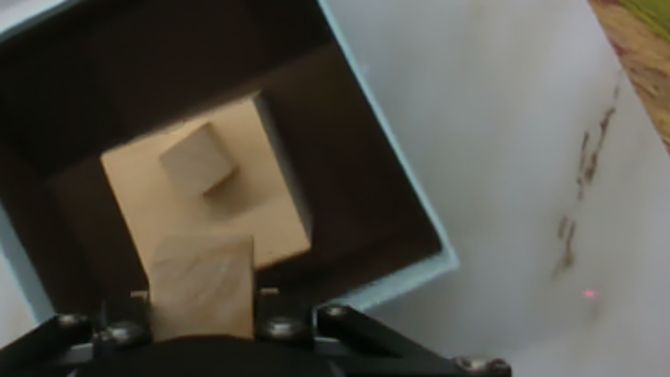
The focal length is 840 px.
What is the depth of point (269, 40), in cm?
35.5
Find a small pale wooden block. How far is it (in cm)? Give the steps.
Pixel: (198, 163)
Endpoints: (172, 181), (221, 146)
Apparent span = √((221 - 172)² + (181 - 146)²) = 60 px
Real span ≈ 2.0 cm
Depth = focal length · real span / apparent span = 840 · 2.0 / 60 = 28.0 cm
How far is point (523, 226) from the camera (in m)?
0.350
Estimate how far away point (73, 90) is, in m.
0.364
